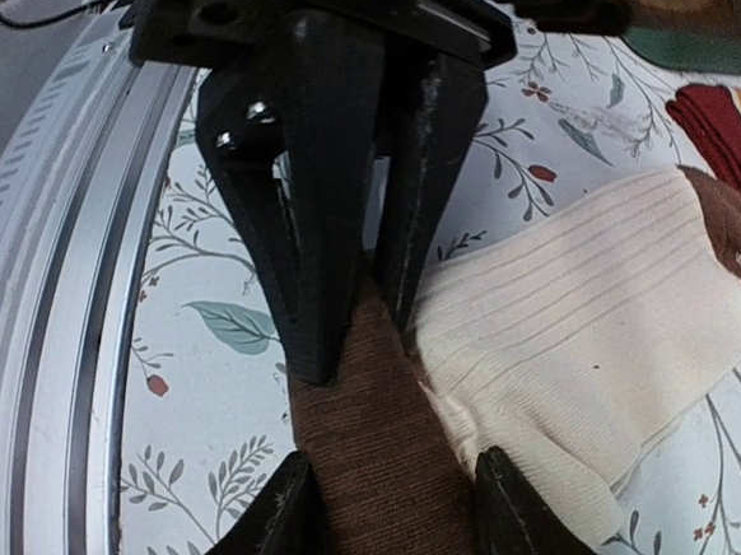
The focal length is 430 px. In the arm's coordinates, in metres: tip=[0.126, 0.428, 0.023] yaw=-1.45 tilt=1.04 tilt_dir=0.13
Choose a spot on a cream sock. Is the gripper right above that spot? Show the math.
Cream sock: pixel (569, 339)
Going straight down, the gripper lands at: (394, 468)
Gap right in the image ≈ 0.050 m
Gap up in the image ≈ 0.032 m
Image right, in the arm's axes = (cos(yaw), sin(yaw)) = (cos(-1.45), sin(-1.45)) = (0.121, -0.993)
Image up, in the arm's axes = (-sin(yaw), cos(yaw)) = (0.993, 0.121)
Move = gap right × image right + gap up × image up = 0.050 × (0.121, -0.993) + 0.032 × (0.993, 0.121) = (0.038, -0.046) m
Goal = tip + move = (0.126, 0.428) + (0.038, -0.046) = (0.164, 0.382) m
Distance to move = √(0.038² + (-0.046)²) = 0.060 m
Lined up (within 0.02 m)? 0.060 ≥ 0.02, so no
